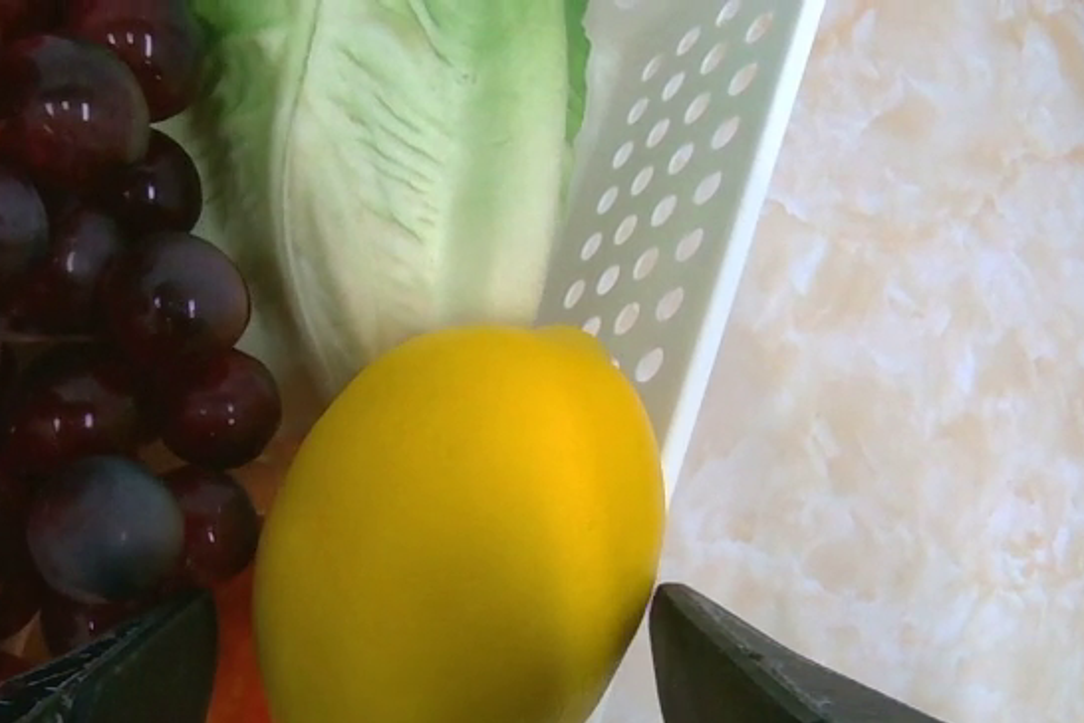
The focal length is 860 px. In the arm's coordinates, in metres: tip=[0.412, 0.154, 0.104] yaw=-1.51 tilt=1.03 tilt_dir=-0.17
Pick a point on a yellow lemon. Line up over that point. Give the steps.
Yellow lemon: at (457, 557)
Where the gripper would land: (432, 600)
Error right in the image: about -0.008 m (measured in the arm's xy plane; from this camera angle, the point appears right of the landing spot)
Error up in the image: about 0.006 m
Image right, in the arm's axes = (cos(yaw), sin(yaw)) = (cos(-1.51), sin(-1.51)) = (0.061, -0.998)
Image up, in the arm's axes = (-sin(yaw), cos(yaw)) = (0.998, 0.061)
Move = error right * image right + error up * image up = -0.008 * (0.061, -0.998) + 0.006 * (0.998, 0.061) = (0.006, 0.008) m
Target = tip + move = (0.412, 0.154) + (0.006, 0.008) = (0.418, 0.162) m
Length of the move = sqrt(0.006^2 + 0.008^2) = 0.010 m
Lined up before the move (within 0.02 m)? 0.010 < 0.02, so yes
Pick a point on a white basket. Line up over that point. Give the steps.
White basket: at (697, 80)
Where the gripper would land: (432, 600)
Error right in the image: about 0.081 m
Error up in the image: about 0.130 m
Image right, in the arm's axes = (cos(yaw), sin(yaw)) = (cos(-1.51), sin(-1.51)) = (0.061, -0.998)
Image up, in the arm's axes = (-sin(yaw), cos(yaw)) = (0.998, 0.061)
Move = error right * image right + error up * image up = 0.081 * (0.061, -0.998) + 0.130 * (0.998, 0.061) = (0.135, -0.073) m
Target = tip + move = (0.412, 0.154) + (0.135, -0.073) = (0.547, 0.081) m
Length of the move = sqrt(0.135^2 + (-0.073)^2) = 0.153 m
Lined up before the move (within 0.02 m)? 0.153 >= 0.02, so no
